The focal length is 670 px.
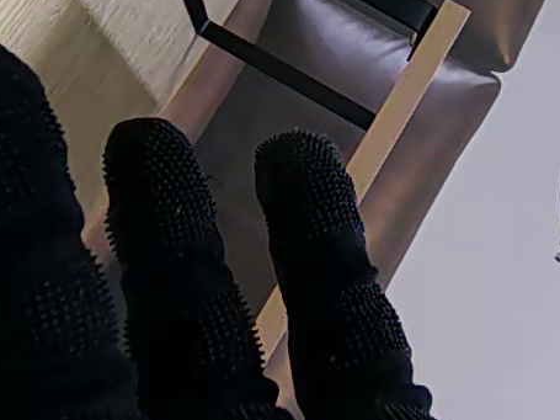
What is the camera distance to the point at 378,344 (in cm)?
11.1

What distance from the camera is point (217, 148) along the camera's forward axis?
20.71 inches

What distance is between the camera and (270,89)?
0.533m

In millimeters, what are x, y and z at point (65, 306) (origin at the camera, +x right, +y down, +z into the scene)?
(-24, 11, 75)

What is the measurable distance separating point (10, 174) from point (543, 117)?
502mm

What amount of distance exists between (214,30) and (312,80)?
8.1cm

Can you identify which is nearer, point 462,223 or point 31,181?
point 31,181

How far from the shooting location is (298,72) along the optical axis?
484 mm

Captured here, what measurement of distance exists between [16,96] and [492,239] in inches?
18.24

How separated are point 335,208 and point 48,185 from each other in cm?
5.6

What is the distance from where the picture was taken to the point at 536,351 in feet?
1.593

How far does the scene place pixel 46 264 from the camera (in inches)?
2.96

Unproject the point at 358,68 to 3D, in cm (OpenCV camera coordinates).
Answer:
(6.1, -11.2, 53.2)

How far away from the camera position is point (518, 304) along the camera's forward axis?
1.617 feet

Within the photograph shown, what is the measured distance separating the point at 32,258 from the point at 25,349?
0.010 meters

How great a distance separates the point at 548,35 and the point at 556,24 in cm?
1.2

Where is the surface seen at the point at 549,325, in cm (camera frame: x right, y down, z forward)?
(18.4, 7.9, 48.8)

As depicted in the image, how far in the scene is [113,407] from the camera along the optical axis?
7.4 cm

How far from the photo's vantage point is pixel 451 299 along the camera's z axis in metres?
0.497
